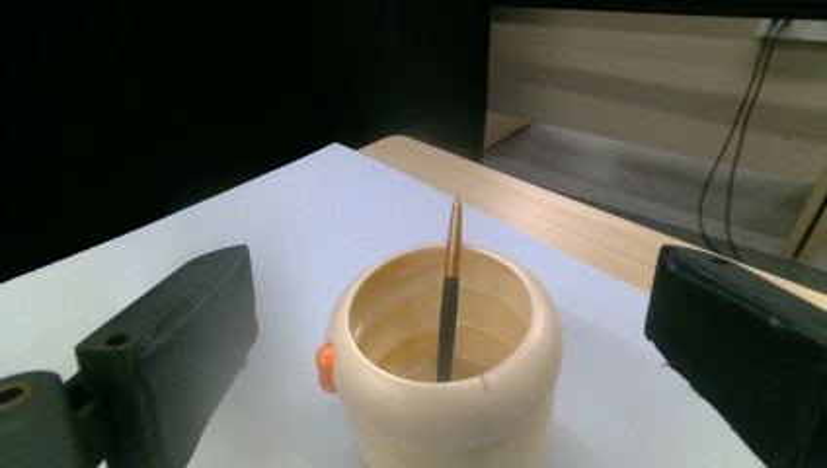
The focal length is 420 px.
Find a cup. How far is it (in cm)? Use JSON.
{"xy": [469, 422], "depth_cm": 14.5}
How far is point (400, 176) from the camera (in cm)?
47.4
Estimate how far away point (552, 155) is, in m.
1.885
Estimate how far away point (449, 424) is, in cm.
14.4
